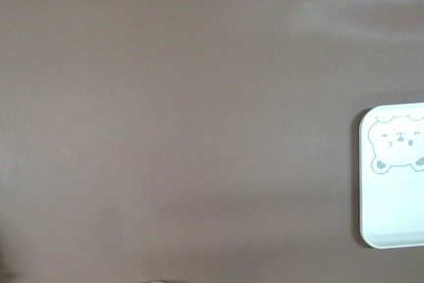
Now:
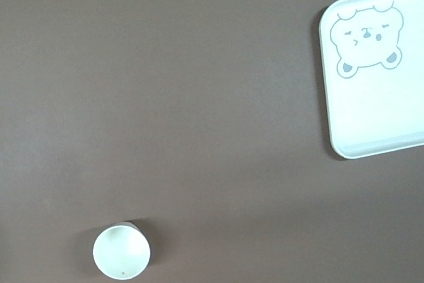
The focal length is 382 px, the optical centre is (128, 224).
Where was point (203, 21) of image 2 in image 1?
[256, 106]
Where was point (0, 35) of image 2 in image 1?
[66, 92]
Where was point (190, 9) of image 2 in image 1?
[246, 94]
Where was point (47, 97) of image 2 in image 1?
[102, 155]
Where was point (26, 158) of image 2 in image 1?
[72, 209]
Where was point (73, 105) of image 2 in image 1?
[125, 165]
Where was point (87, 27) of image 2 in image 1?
[149, 96]
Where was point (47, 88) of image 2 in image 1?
[103, 147]
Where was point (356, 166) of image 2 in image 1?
[381, 255]
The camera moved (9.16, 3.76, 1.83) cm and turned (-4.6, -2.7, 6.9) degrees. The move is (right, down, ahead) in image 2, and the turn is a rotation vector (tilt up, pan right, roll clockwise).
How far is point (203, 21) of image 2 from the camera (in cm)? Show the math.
In image 1: (256, 106)
Lens distortion: small
Without the rotation = (256, 106) rotated by (4.6, 2.7, -6.9) degrees = (263, 53)
Disparity in x = 263 − 203 = 60 px
Pixels from centre = 263 − 128 = 135 px
Depth = (focal length × move right − pixels from centre × move ahead) / disparity = (382 × 9.16 − 135 × 1.83) / 60 = (3499.12 − 247.05) / 60 = 3252.07 / 60 = 54.2 cm
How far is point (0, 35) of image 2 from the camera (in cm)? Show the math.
In image 1: (66, 92)
Lens distortion: small
Without the rotation = (66, 92) rotated by (4.6, 2.7, -6.9) degrees = (65, 65)
Disparity in x = 65 − 0 = 65 px
Pixels from centre = 65 − 128 = -63 px
Depth = (focal length × move right − pixels from centre × move ahead) / disparity = (382 × 9.16 − (-63) × 1.83) / 65 = (3499.12 − (-115.29)) / 65 = 3614.41 / 65 = 55.6 cm
